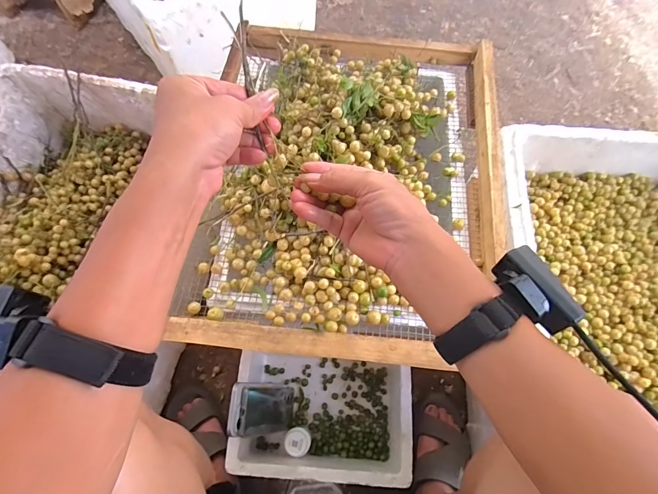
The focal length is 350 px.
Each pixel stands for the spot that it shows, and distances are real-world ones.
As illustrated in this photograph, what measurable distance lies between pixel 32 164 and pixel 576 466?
1006 millimetres

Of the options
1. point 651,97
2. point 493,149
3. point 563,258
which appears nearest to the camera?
point 493,149

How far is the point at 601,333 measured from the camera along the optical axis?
0.569 metres

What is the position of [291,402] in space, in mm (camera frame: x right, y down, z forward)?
(-76, 313, 710)

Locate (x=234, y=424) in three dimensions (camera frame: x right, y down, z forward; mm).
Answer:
(-147, 279, 554)

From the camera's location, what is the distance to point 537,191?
27.20 inches

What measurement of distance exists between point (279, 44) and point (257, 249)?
389 mm

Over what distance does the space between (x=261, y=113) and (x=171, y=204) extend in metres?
0.129

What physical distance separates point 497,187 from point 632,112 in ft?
2.888

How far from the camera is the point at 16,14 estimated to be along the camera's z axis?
1.083m

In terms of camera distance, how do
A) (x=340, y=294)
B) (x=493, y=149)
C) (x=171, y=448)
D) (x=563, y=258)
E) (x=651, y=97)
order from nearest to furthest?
1. (x=171, y=448)
2. (x=340, y=294)
3. (x=493, y=149)
4. (x=563, y=258)
5. (x=651, y=97)

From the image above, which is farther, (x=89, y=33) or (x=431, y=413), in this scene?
(x=89, y=33)

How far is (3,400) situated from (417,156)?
56.0 cm

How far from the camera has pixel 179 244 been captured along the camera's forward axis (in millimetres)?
251

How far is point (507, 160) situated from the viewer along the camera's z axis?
2.006 feet

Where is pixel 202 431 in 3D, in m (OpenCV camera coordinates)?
(-0.235, 0.344, 0.659)

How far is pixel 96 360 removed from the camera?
7.76 inches

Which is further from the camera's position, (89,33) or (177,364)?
(89,33)

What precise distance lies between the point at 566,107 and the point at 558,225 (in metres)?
0.605

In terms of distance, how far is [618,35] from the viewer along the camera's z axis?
1.143 metres

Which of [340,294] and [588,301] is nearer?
[340,294]

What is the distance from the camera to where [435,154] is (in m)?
0.578

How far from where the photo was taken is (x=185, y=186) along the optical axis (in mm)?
245
